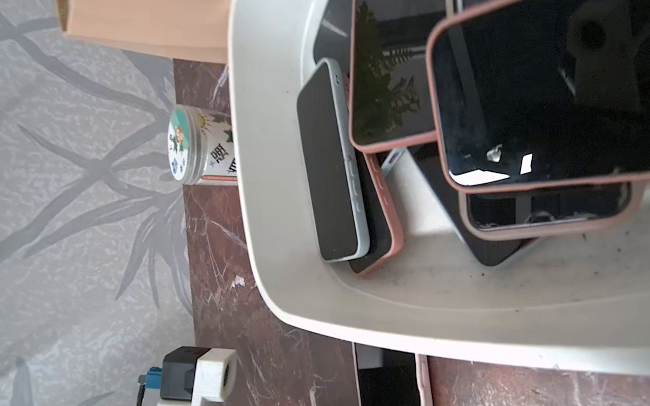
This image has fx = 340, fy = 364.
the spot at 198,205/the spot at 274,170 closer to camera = The spot at 274,170
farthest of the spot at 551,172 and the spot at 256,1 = The spot at 256,1
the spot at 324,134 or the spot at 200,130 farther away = The spot at 200,130
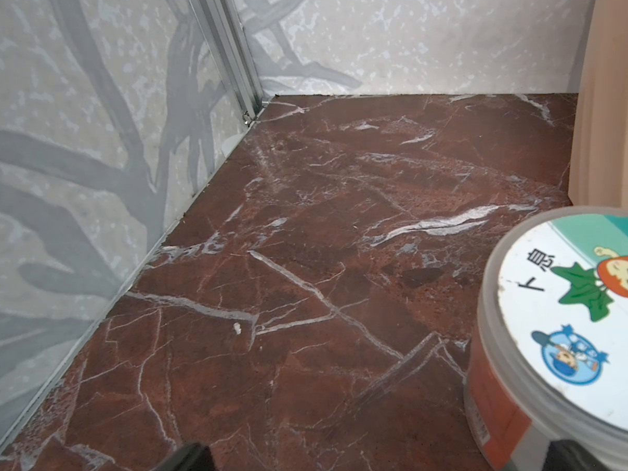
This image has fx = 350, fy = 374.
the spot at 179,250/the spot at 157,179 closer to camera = The spot at 179,250
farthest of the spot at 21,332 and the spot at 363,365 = The spot at 21,332
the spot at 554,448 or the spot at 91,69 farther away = The spot at 91,69
